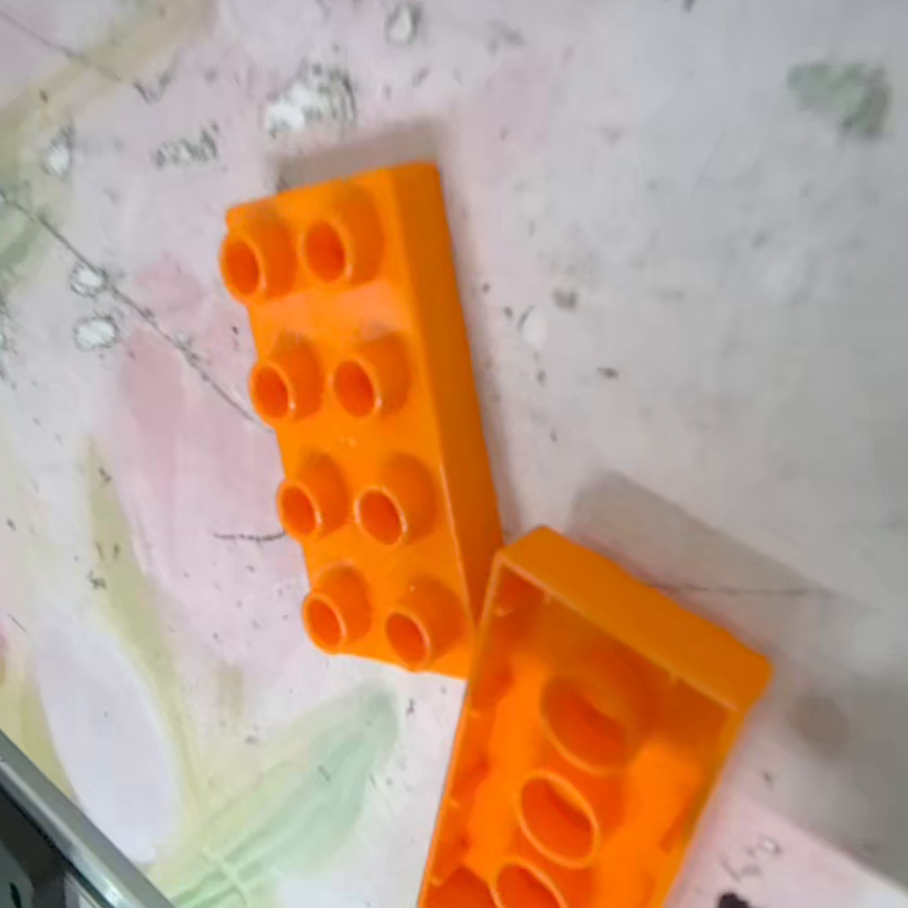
Suppose the upturned orange brick seen at (593,790) gets flicked horizontally so it crosses the whole picture before leaving. Does it go right or left?
Answer:
left
If paint floods the photo upward from the bottom, does the studs-up orange brick seen at (363,424) stay clear of it longer than the upturned orange brick seen at (593,790)?
Answer:
yes
Quick one: tapping the upturned orange brick seen at (593,790) to move it farther from the studs-up orange brick seen at (363,424). right or left side, as seen in the image?
Answer:
left
